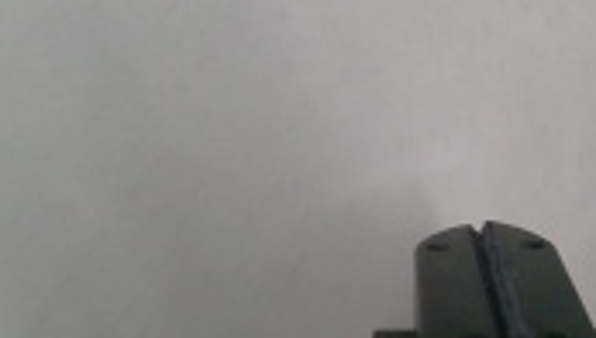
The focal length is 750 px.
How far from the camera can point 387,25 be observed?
0.150 meters

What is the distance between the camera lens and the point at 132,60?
0.533 ft

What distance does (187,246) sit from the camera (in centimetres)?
15.1

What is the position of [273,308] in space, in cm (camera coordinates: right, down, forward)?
(-0.4, 2.7, 14.4)

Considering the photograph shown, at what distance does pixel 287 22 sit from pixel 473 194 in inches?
2.02

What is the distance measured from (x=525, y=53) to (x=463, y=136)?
2.0cm

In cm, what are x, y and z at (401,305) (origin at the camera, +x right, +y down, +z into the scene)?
(2.0, 2.5, 13.8)

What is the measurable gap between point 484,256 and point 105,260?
3.41 inches

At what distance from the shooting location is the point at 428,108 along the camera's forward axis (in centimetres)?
14.4

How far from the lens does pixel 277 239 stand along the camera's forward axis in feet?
0.481

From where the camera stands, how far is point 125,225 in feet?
0.509

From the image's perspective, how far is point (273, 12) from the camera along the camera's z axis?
15.7cm

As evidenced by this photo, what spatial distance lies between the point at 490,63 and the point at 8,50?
0.100 metres

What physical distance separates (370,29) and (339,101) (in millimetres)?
16

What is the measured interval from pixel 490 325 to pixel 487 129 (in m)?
0.069

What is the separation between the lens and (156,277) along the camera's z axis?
0.496 feet

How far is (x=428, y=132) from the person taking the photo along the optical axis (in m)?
0.143

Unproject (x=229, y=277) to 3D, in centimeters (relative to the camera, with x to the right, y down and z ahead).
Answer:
(-1.3, 2.1, 14.7)
